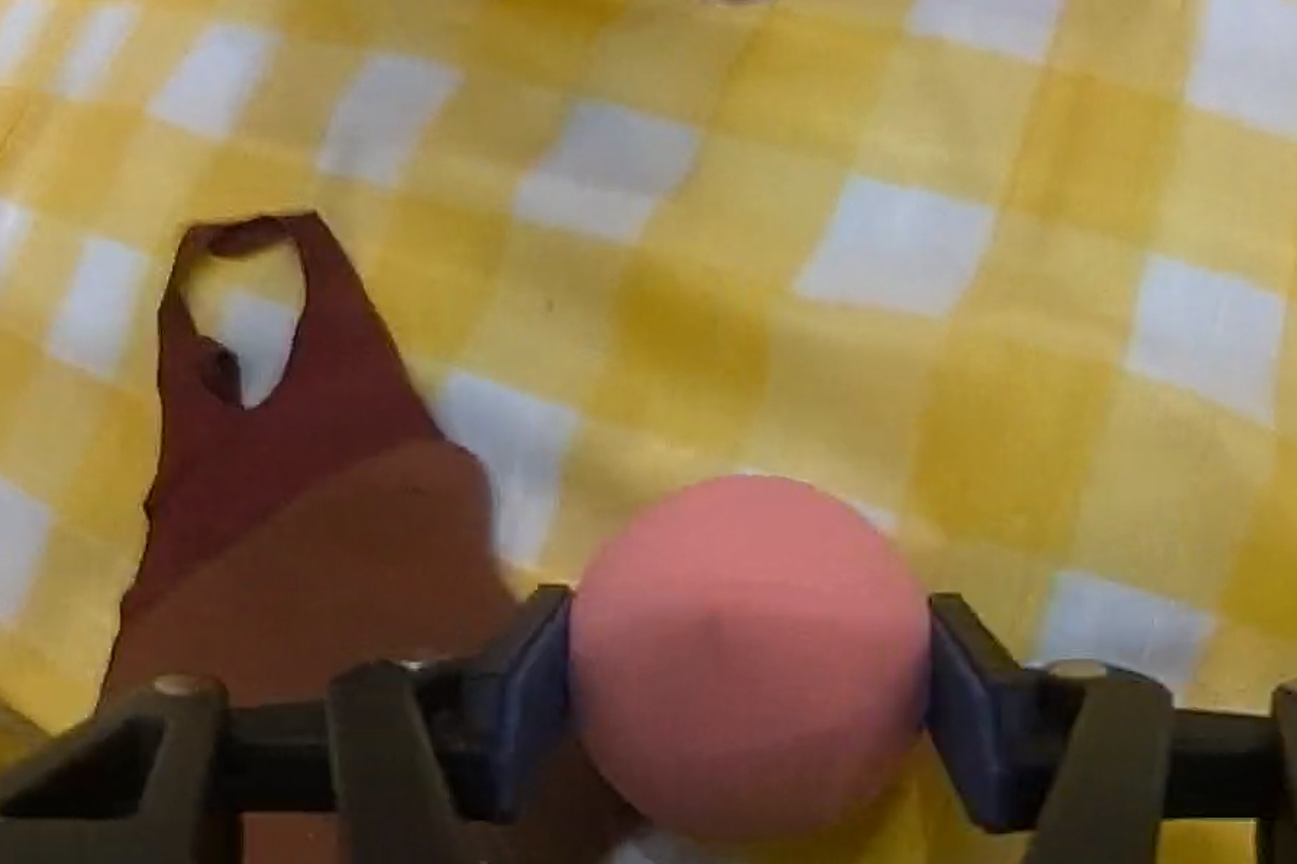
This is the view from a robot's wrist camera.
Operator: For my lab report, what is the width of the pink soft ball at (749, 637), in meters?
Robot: about 0.044 meters
